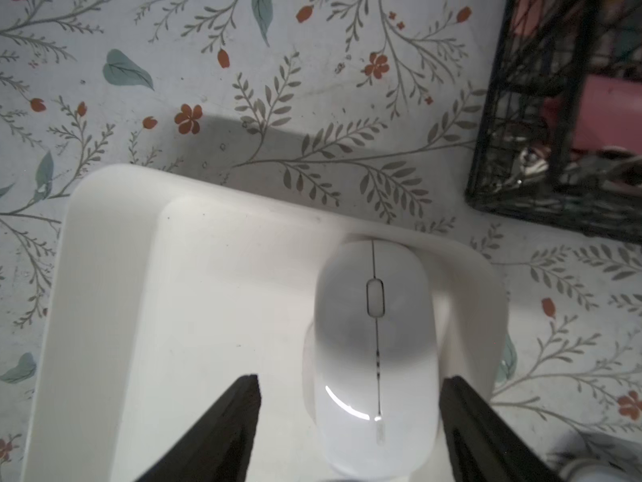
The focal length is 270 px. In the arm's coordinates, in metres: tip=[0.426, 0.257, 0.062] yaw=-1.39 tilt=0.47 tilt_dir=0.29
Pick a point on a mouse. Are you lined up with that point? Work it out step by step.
Mouse: pixel (374, 359)
Going straight down, the gripper lands at: (360, 366)
Gap right in the picture ~ 0.006 m
Gap up in the picture ~ 0.003 m
Picture right, in the arm's axes = (cos(yaw), sin(yaw)) = (cos(-1.39), sin(-1.39)) = (0.180, -0.984)
Picture up, in the arm's axes = (-sin(yaw), cos(yaw)) = (0.984, 0.180)
Move = gap right * picture right + gap up * picture up = 0.006 * (0.180, -0.984) + 0.003 * (0.984, 0.180) = (0.004, -0.005) m
Goal = tip + move = (0.426, 0.257) + (0.004, -0.005) = (0.430, 0.252) m
Distance to move = sqrt(0.004**2 + (-0.005)**2) = 0.006 m
Lined up (within 0.02 m)? 0.006 < 0.02, so yes
